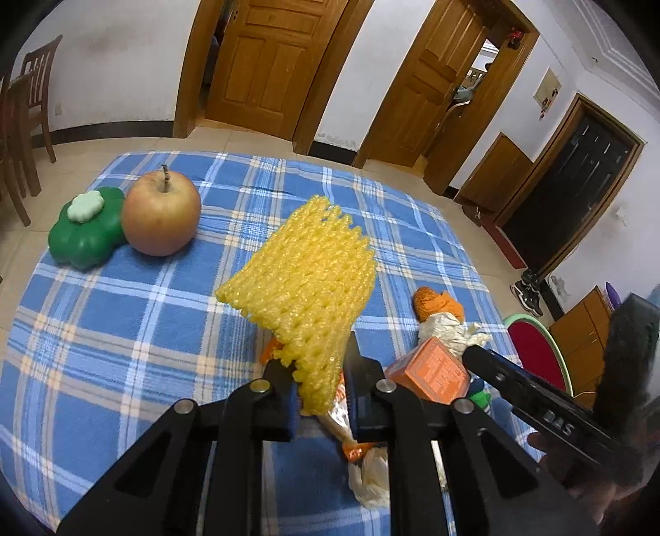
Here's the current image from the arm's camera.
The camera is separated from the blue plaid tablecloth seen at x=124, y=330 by 130 millimetres.
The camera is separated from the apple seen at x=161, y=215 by 147 millimetres.
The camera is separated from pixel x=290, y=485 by 110 millimetres.
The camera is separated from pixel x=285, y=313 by 87 millimetres.
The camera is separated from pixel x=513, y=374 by 122 millimetres.
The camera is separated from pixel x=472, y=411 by 59 millimetres.
